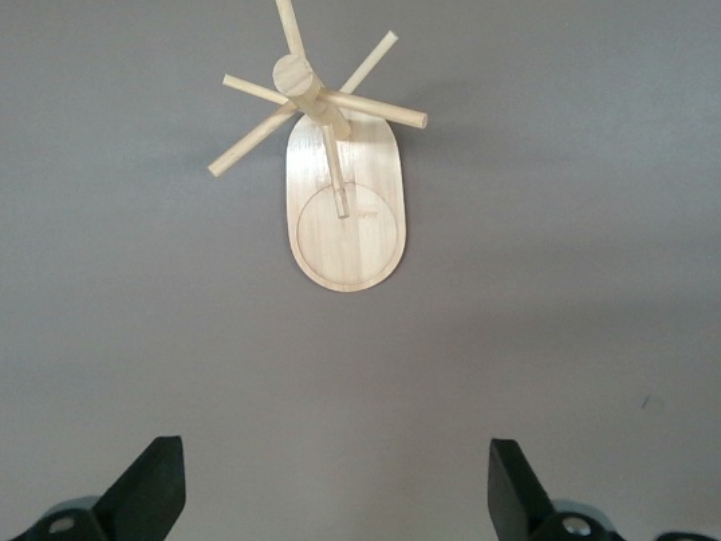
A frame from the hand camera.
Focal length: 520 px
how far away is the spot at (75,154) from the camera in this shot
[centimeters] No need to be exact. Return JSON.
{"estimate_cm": 62}
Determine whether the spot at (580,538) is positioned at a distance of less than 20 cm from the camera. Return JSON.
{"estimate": true}
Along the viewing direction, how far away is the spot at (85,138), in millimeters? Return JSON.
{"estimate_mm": 616}
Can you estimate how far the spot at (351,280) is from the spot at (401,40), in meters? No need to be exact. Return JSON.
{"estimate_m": 0.28}
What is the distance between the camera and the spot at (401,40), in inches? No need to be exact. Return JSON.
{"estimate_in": 23}
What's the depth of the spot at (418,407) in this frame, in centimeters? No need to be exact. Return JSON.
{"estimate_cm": 65}
